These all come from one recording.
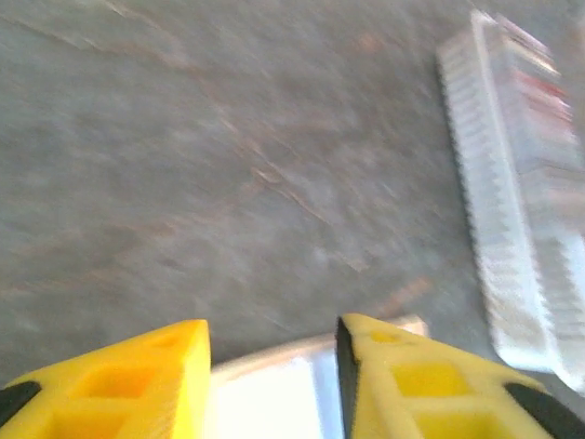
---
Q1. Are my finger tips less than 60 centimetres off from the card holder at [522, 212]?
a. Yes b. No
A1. a

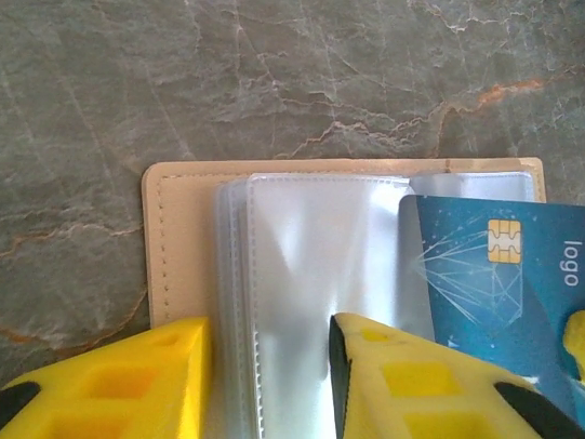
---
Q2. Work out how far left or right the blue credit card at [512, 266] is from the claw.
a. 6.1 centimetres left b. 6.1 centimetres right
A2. b

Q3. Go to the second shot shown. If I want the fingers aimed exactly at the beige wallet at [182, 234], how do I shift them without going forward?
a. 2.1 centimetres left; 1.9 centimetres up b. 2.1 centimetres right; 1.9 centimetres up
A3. a

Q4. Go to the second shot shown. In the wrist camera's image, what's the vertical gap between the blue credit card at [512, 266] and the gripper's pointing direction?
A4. 0.5 centimetres up

